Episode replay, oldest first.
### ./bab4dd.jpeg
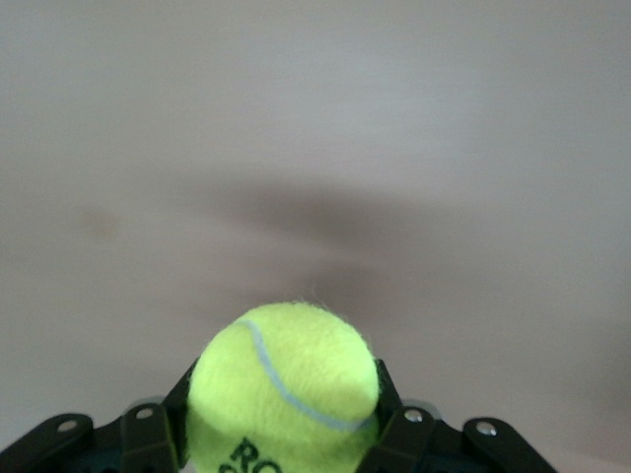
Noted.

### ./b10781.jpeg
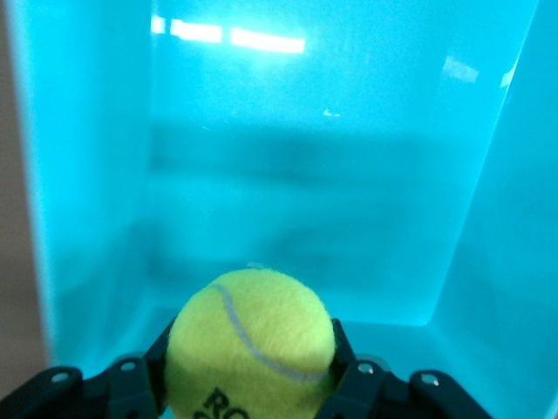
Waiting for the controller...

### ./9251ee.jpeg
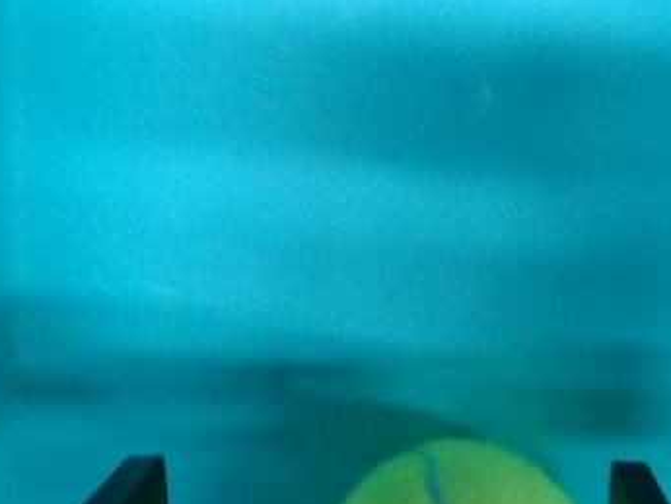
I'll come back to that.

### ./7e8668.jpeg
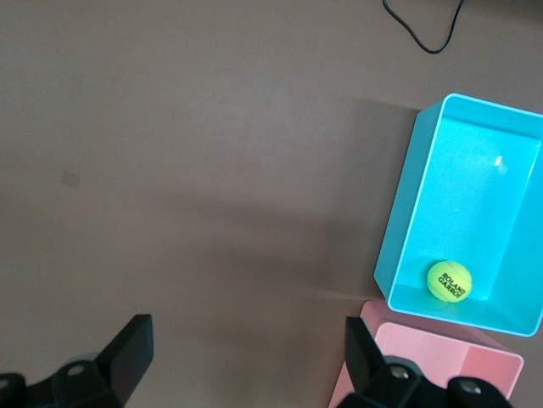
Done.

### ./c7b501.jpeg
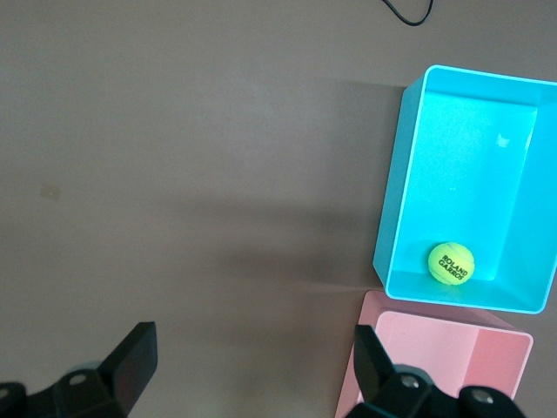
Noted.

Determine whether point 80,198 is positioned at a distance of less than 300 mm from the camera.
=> no
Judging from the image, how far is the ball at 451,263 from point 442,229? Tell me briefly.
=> About 66 mm apart.
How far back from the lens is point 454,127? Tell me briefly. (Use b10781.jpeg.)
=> Around 225 mm.
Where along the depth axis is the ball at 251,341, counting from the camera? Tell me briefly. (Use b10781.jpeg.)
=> Maybe 111 mm.
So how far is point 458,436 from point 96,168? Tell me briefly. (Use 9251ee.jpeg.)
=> Close to 121 mm.
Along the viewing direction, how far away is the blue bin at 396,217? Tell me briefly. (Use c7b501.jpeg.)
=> Its depth is about 482 mm.
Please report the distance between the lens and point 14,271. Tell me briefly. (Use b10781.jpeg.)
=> Looks like 233 mm.
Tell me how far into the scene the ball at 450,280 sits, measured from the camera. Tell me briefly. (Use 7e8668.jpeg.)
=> About 541 mm from the camera.
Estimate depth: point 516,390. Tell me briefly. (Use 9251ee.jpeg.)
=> Roughly 209 mm.
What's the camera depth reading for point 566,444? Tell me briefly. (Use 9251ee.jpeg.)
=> It's about 214 mm away.
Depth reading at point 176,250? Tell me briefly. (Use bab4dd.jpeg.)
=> 315 mm.
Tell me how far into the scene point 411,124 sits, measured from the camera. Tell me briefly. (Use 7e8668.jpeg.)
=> It's roughly 552 mm from the lens.
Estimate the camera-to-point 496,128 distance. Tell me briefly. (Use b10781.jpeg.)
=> It's about 226 mm away.
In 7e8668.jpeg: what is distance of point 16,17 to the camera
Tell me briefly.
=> I'd estimate 515 mm.
